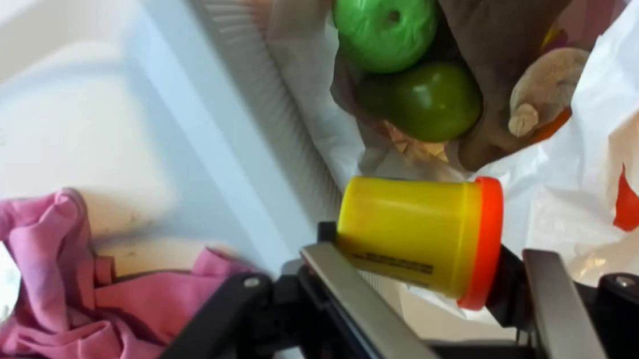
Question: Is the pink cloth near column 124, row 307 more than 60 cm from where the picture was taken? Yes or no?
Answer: no

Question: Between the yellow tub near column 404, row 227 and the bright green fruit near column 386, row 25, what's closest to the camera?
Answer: the yellow tub

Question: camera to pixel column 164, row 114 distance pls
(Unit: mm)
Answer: 222 mm

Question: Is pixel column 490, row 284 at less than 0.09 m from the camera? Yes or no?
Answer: no

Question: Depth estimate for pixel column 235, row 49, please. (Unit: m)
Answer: 0.223 m

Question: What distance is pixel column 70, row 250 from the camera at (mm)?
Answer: 232 mm

